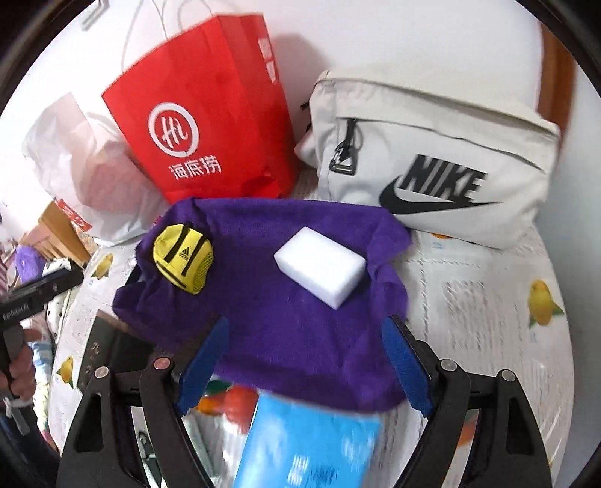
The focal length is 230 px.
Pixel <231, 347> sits 21.6 cm from the camera.
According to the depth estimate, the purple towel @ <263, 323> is 22.6 cm from the camera.
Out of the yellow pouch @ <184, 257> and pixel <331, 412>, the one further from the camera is the yellow pouch @ <184, 257>.
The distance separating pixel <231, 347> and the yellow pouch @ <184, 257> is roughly 14.0 cm.
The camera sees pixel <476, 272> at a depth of 21.6 cm.
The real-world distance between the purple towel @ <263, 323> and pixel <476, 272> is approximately 24.7 cm.
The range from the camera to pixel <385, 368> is 15.4 cm.
